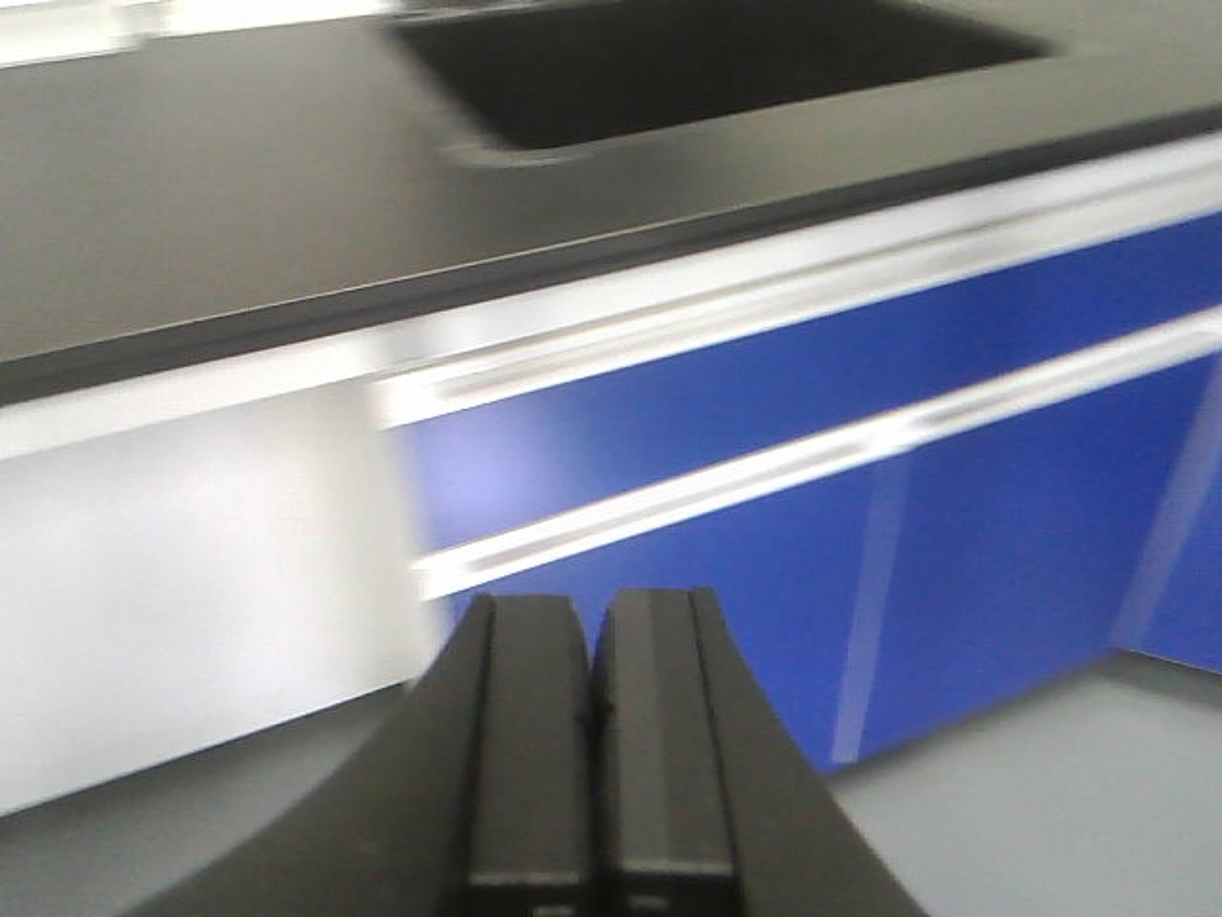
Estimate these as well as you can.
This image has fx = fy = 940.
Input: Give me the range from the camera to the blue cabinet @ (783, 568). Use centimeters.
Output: 76.8 centimetres
